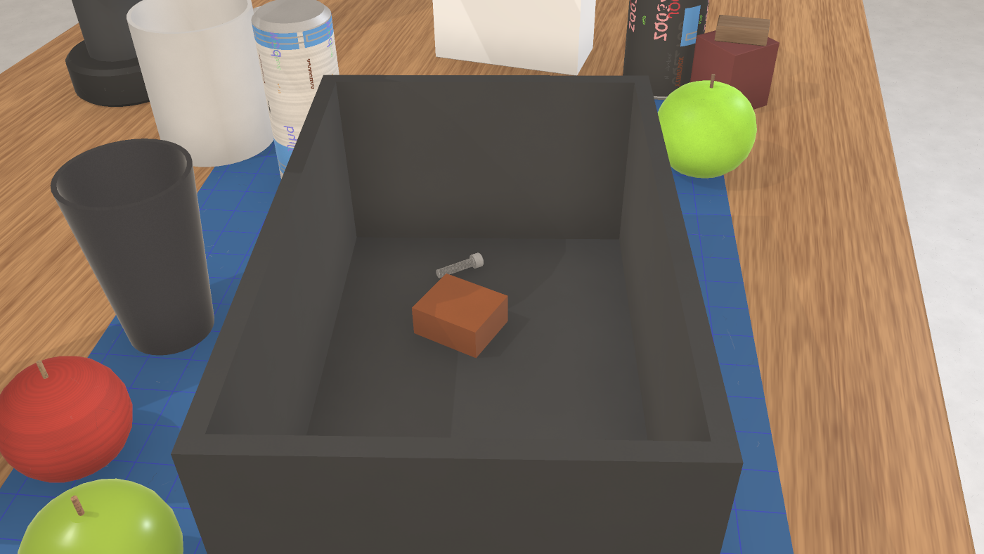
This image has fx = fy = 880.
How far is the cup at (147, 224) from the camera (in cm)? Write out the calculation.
True span ≈ 12.4 cm
Endpoints: (105, 144), (206, 336)
Apparent span = √((206 − 105)² + (336 − 144)²) = 217 px
Distance from the camera = focal length × true span / apparent span = 880 × 12.4 / 217 = 50.3 cm
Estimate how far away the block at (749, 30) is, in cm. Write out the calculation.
True span ≈ 4.1 cm
Endpoints: (716, 27), (768, 32)
Apparent span = √((768 − 716)² + (32 − 27)²) = 52 px
Distance from the camera = focal length × true span / apparent span = 880 × 4.1 / 52 = 69.4 cm
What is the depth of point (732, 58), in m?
0.71
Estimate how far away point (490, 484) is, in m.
0.32
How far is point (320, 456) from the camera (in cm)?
30.9
